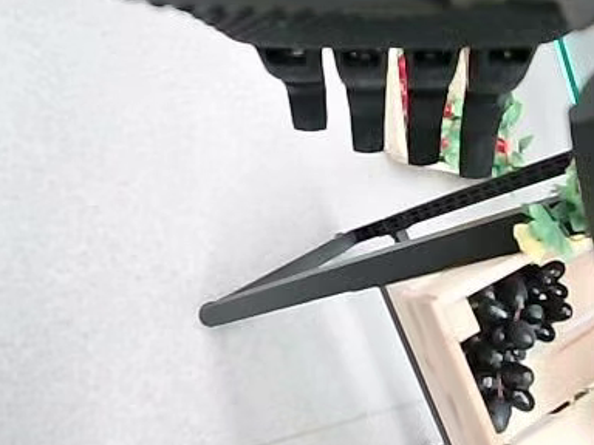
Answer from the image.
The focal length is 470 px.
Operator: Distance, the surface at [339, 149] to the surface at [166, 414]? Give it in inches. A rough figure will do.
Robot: 22 inches
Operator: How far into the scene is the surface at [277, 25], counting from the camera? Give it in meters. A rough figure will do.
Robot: 0.08 meters
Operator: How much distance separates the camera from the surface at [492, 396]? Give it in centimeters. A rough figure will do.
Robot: 36 centimeters
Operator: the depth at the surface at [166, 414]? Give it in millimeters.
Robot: 610 millimeters
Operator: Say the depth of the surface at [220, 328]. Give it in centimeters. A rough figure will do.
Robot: 68 centimeters
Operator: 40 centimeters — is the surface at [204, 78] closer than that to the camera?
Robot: Nope
